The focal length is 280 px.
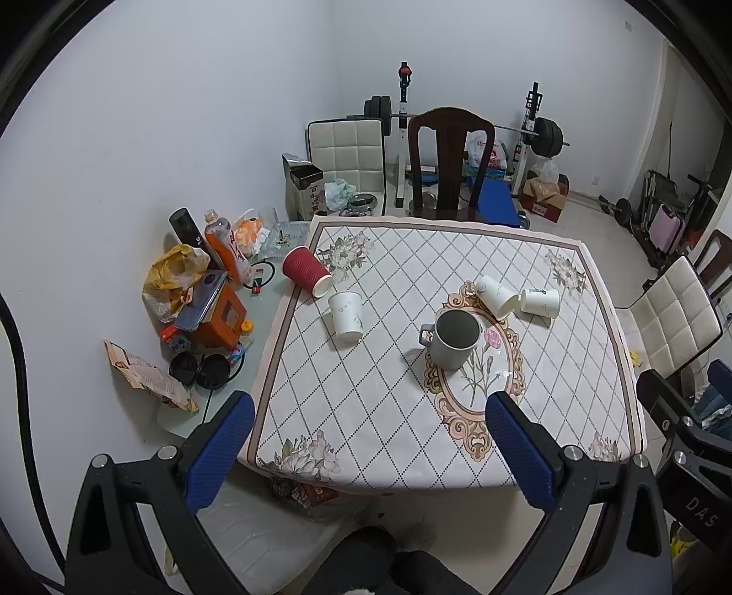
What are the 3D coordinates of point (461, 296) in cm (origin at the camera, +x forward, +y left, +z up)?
(63.1, -21.8, 3.0)

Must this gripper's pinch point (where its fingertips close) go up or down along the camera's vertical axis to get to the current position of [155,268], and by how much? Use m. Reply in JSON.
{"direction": "up", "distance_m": 0.124}

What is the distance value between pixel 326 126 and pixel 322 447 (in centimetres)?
141.5

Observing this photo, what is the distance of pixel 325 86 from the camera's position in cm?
136.4

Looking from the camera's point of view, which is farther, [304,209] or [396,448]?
[304,209]

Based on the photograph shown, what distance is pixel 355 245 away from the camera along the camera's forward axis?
0.75 meters

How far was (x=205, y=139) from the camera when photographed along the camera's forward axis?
57.8 centimetres

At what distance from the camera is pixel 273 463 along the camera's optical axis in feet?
1.44

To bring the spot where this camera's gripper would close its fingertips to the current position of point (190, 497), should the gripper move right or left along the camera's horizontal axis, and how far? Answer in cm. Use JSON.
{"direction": "left", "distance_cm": 5.2}

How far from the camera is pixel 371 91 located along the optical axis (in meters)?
1.74

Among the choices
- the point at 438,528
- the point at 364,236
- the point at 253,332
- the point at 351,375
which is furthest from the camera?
the point at 438,528

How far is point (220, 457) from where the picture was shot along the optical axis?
0.08 meters

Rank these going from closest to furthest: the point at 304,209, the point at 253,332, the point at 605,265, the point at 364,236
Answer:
the point at 253,332 → the point at 364,236 → the point at 304,209 → the point at 605,265

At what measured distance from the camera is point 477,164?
1.83 m

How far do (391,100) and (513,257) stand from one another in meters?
1.89

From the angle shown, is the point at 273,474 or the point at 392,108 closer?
the point at 273,474

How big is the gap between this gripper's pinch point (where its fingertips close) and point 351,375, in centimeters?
42.0

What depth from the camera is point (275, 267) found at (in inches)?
28.64

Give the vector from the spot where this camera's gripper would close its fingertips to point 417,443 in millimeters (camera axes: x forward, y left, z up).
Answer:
(323, -87, -201)

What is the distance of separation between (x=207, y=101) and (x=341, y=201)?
85.4cm

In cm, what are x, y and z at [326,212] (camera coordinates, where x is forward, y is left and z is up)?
(127.8, 20.1, 46.7)

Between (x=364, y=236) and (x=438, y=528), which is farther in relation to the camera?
(x=438, y=528)

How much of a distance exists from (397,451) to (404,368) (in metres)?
0.17

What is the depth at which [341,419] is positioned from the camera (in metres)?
0.49

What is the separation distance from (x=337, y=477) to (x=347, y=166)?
4.615 ft

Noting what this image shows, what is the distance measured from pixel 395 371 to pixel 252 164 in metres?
0.85

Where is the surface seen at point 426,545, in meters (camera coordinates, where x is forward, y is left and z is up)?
(0.790, -0.225, -0.920)
